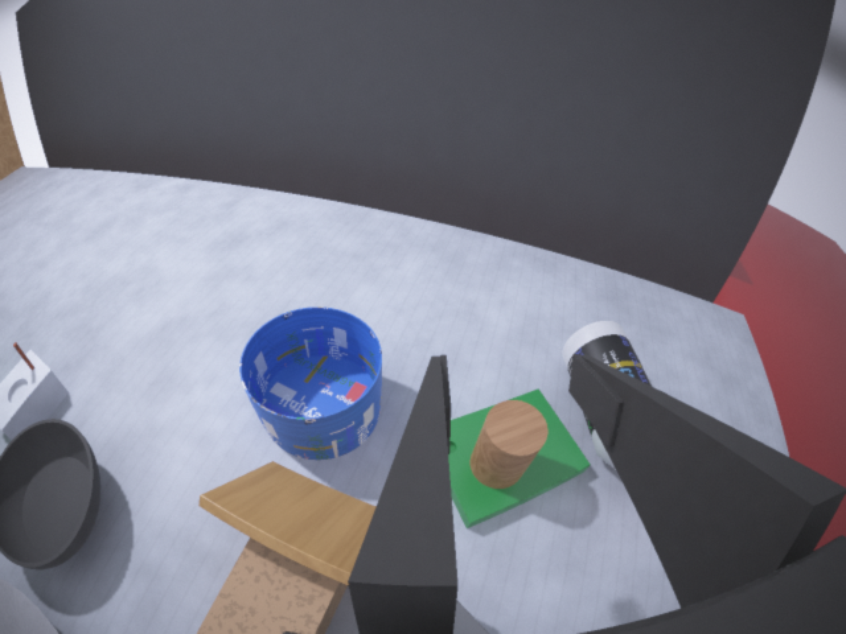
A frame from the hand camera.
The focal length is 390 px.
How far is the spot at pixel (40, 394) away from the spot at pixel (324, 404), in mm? 262
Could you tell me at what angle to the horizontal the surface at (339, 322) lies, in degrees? 89
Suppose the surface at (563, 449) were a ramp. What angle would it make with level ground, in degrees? 0
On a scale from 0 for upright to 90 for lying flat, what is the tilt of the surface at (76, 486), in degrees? 90
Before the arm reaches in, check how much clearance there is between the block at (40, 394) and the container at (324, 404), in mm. 201
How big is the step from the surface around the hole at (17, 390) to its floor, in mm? 5
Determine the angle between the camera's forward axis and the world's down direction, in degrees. 46
